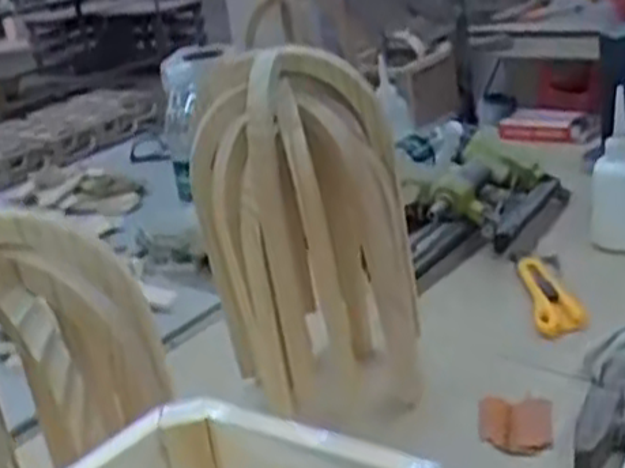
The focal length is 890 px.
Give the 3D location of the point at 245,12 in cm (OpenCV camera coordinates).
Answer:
(-10.7, -35.3, 141.9)

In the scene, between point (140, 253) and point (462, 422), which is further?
point (140, 253)

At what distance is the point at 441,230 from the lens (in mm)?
1003

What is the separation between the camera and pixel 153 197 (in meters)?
1.313

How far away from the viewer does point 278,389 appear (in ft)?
2.301

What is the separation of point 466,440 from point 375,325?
110mm

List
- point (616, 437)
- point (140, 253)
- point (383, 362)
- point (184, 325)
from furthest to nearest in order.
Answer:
point (140, 253) → point (184, 325) → point (383, 362) → point (616, 437)

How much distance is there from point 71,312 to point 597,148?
0.817m

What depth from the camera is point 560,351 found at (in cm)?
77.0

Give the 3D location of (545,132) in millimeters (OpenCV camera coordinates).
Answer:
(322, -140, 1229)

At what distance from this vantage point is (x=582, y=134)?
3.839 feet

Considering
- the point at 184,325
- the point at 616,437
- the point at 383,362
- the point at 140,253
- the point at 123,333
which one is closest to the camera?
the point at 123,333

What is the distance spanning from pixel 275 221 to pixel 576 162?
2.009ft

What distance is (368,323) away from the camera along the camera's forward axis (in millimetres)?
693

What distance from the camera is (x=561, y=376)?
73.0 cm

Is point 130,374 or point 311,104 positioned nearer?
point 130,374

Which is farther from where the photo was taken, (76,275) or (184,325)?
(184,325)

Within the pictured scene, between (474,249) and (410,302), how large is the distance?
24.1 centimetres

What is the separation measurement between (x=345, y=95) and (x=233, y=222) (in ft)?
0.415

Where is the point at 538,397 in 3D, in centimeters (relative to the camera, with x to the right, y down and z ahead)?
(17.7, 12.9, 69.8)

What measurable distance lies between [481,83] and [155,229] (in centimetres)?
124.7

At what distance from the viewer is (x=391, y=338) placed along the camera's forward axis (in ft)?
2.304

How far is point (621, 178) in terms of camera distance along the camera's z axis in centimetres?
87.9
